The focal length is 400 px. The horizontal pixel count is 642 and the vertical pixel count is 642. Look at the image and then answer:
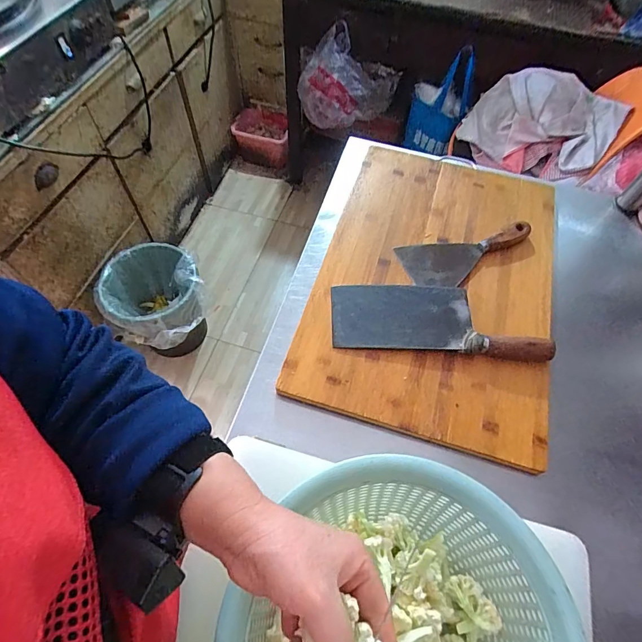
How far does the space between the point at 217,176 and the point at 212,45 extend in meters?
0.485

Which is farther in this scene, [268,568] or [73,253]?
[73,253]

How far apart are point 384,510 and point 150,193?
128.4 centimetres

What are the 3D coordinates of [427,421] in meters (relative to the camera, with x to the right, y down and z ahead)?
(0.130, 0.123, 0.493)

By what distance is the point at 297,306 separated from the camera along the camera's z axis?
585mm

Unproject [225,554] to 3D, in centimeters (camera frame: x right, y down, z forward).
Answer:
(-6.2, 15.1, 26.0)

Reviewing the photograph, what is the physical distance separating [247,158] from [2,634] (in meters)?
1.891

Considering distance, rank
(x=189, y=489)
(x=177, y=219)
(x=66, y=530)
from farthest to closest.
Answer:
1. (x=177, y=219)
2. (x=189, y=489)
3. (x=66, y=530)

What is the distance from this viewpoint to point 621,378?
0.684 metres

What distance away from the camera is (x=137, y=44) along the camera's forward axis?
1075 millimetres

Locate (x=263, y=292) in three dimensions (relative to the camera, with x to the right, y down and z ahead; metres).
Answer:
(-0.214, -0.106, 1.504)

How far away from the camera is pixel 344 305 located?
0.563 m

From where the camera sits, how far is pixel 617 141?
2.840ft

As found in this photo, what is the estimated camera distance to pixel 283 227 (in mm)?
1679

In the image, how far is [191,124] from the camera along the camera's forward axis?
1.479 meters

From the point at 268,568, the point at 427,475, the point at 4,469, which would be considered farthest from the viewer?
the point at 427,475

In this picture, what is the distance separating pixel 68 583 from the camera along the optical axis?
0.215 metres

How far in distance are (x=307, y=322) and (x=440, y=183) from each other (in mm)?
357

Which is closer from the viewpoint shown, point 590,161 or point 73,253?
point 590,161

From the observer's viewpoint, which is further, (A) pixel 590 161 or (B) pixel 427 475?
(A) pixel 590 161

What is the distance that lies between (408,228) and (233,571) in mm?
524

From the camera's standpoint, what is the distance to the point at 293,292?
1.980 ft

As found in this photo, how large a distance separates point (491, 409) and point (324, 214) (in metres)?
0.392
